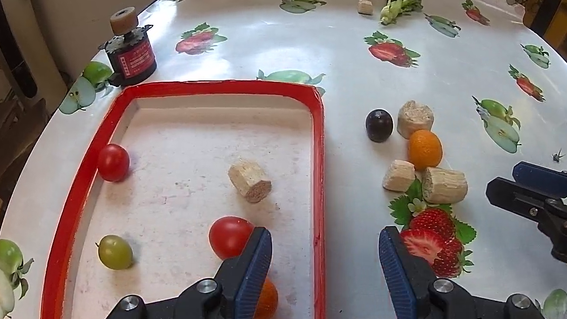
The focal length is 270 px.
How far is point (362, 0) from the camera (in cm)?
40.1
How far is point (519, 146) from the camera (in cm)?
27.6
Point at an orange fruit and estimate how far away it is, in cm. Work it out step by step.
Location: (423, 145)
Edge pixels: (425, 129), (425, 167)
Span in pixels = 167 - 129 = 38 px
Real span ≈ 3.2 cm
Depth = focal length × real span / span in pixels = 270 × 3.2 / 38 = 22.7 cm
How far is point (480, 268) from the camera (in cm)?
18.7
